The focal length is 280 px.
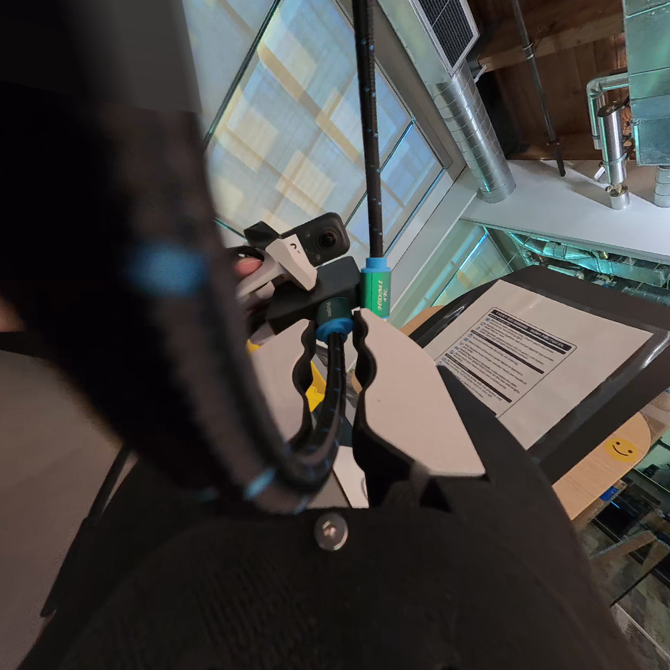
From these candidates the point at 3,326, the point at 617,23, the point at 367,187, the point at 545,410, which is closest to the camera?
the point at 367,187

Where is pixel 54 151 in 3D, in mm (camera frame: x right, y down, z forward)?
(-30, -20, 30)

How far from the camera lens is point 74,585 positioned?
4.7 centimetres

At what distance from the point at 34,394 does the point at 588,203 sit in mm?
3599

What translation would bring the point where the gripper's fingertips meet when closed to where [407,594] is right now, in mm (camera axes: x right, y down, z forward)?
(12, 46, -102)

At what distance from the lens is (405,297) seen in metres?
3.845

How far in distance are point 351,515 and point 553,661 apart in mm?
31

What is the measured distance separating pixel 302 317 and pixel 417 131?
12.553 ft

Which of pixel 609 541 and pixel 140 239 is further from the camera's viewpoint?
pixel 609 541

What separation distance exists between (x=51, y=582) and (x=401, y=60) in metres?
3.760

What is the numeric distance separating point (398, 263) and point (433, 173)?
1144 mm

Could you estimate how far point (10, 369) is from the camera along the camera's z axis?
0.298 m

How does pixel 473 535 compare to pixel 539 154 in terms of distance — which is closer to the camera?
pixel 473 535

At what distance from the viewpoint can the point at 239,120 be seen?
7.862ft

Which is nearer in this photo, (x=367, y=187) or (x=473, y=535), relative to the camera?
(x=473, y=535)

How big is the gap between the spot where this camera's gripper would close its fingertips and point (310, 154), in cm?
316.8

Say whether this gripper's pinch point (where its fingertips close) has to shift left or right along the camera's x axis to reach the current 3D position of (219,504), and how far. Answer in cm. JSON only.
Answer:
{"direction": "left", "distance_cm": 2.2}

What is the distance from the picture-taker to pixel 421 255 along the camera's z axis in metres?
3.527

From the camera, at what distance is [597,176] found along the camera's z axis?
236.1cm

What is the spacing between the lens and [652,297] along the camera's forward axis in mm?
3194

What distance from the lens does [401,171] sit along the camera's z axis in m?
3.273

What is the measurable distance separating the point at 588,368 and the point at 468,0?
3.553 m

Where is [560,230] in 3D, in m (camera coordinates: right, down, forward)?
(2.079, -0.963, 2.590)

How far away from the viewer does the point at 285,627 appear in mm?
40

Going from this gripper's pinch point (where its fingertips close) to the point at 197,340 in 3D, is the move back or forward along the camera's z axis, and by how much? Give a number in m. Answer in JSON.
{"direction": "back", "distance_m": 0.107}

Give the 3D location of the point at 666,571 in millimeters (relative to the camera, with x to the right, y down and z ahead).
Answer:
(4683, 3333, 3969)

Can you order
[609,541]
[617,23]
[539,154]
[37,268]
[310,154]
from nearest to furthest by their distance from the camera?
[37,268], [617,23], [310,154], [539,154], [609,541]
